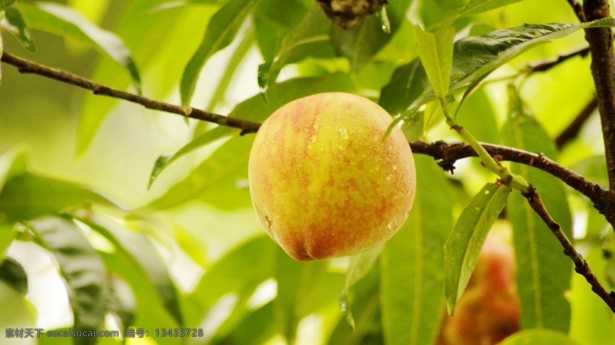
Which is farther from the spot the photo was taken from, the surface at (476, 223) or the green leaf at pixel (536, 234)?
the green leaf at pixel (536, 234)

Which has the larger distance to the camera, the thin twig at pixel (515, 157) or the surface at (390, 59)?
the surface at (390, 59)

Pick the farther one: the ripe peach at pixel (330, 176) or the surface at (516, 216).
the surface at (516, 216)

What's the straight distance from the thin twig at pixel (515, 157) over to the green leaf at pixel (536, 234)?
11.3 centimetres

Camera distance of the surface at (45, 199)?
49.6 centimetres

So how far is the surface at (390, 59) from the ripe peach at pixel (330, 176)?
18.2 centimetres

